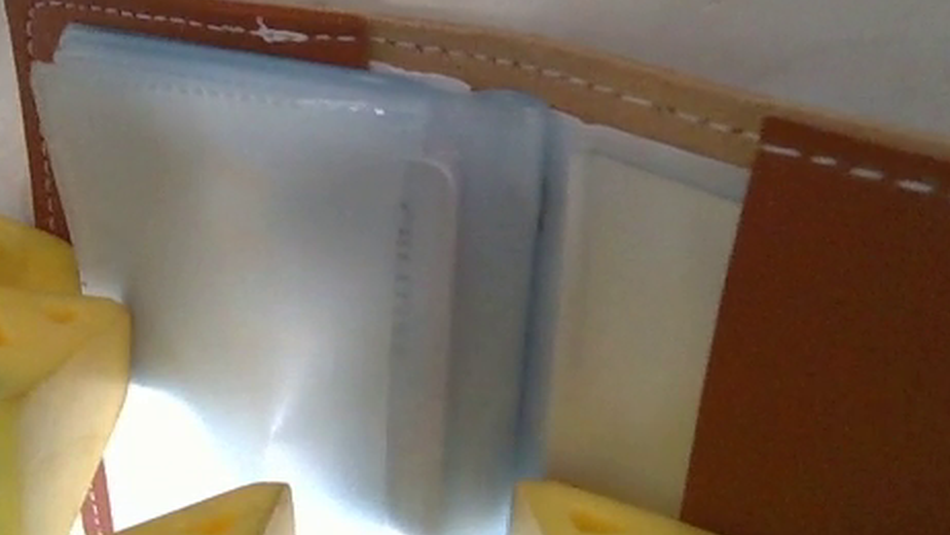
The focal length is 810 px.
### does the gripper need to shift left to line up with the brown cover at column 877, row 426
no

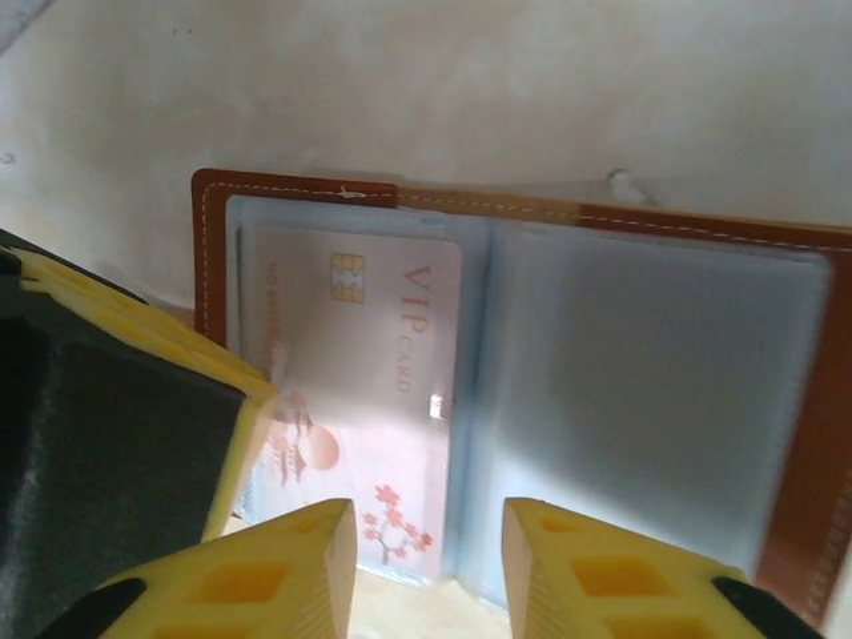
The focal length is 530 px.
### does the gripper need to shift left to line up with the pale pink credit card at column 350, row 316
yes

